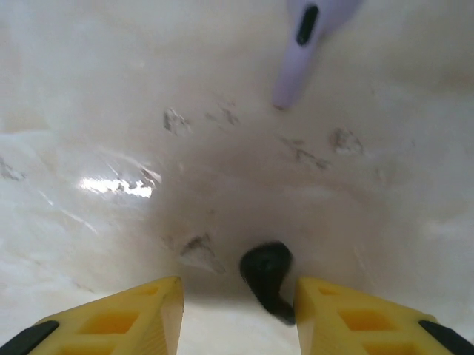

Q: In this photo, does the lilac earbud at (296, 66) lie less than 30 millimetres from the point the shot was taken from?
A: no
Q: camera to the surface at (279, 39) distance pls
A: about 72 millimetres
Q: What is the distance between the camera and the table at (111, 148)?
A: about 85 millimetres
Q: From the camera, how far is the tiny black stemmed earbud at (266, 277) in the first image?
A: about 92 millimetres
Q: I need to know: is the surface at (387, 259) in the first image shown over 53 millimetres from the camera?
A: yes
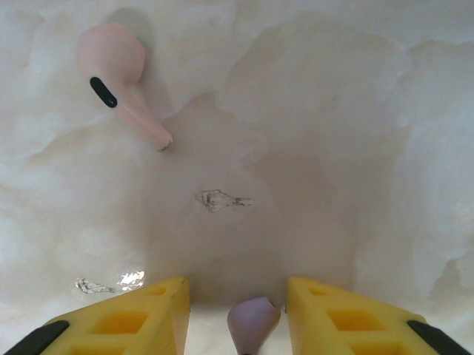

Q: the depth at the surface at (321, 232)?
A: about 87 millimetres
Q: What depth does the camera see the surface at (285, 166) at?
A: about 83 millimetres
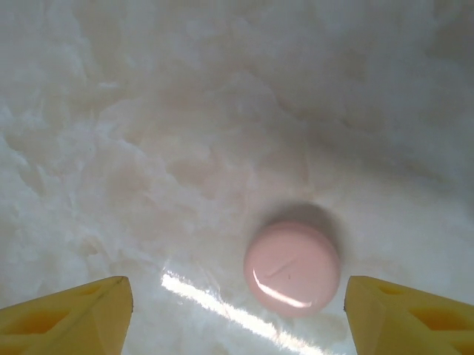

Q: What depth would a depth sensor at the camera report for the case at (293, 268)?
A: about 144 millimetres
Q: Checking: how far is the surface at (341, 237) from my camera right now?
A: about 156 millimetres
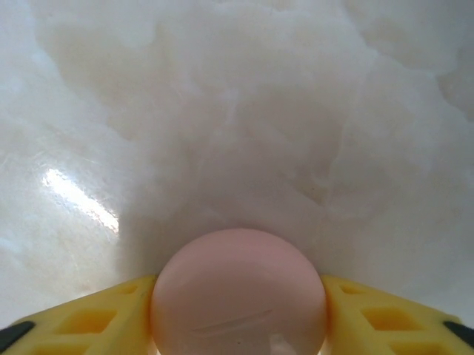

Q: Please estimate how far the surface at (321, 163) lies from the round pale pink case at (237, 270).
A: about 37 millimetres
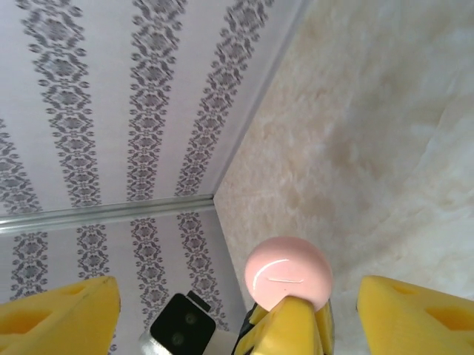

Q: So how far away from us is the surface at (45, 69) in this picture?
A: about 431 millimetres
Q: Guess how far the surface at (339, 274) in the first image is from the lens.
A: about 93 millimetres
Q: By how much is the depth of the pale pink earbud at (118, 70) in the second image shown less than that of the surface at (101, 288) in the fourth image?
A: 21 millimetres
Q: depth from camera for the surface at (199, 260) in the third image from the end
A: about 176 millimetres
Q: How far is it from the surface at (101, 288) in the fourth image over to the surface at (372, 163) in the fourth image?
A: about 92 millimetres
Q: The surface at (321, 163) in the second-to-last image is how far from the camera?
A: about 81 millimetres
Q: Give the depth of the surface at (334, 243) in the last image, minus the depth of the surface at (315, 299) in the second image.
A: 346 millimetres
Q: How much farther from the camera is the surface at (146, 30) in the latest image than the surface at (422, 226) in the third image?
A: 280 millimetres
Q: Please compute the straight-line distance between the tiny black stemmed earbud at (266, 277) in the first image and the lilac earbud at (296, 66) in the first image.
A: about 62 millimetres
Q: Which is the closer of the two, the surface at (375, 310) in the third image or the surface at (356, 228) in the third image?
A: the surface at (375, 310) in the third image
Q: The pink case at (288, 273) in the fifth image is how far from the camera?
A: about 153 millimetres
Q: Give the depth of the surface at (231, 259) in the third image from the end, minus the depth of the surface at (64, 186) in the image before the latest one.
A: 88 millimetres
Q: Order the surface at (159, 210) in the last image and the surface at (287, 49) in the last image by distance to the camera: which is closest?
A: the surface at (287, 49) in the last image
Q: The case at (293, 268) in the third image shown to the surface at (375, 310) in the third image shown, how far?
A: about 70 millimetres
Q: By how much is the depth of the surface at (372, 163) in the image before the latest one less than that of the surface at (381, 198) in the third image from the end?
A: 69 millimetres
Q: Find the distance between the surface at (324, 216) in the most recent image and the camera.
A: about 434 millimetres
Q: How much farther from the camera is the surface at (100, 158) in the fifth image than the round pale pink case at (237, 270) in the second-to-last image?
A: 562 millimetres
